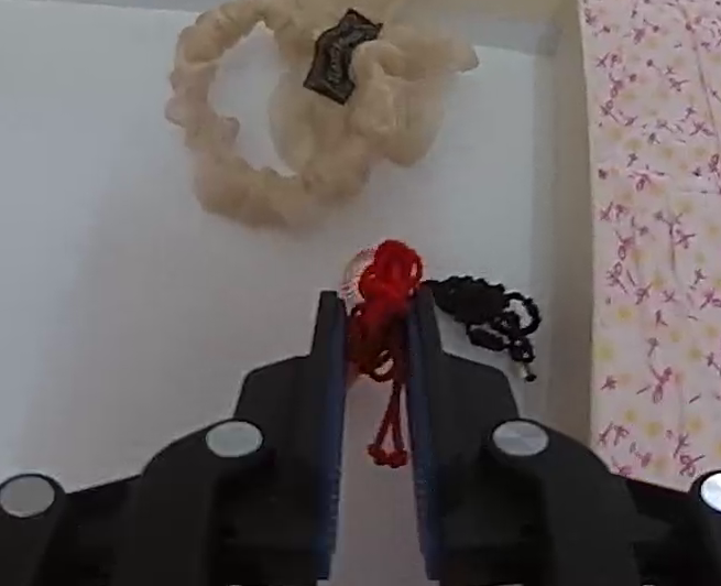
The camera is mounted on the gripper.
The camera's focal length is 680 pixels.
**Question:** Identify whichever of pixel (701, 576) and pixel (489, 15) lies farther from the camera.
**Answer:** pixel (489, 15)

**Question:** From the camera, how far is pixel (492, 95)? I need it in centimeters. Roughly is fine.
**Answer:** 20

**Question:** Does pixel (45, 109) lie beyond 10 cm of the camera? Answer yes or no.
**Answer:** Yes

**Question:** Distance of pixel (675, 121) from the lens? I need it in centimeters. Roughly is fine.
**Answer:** 20

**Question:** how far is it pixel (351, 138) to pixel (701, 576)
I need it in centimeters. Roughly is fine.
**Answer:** 14

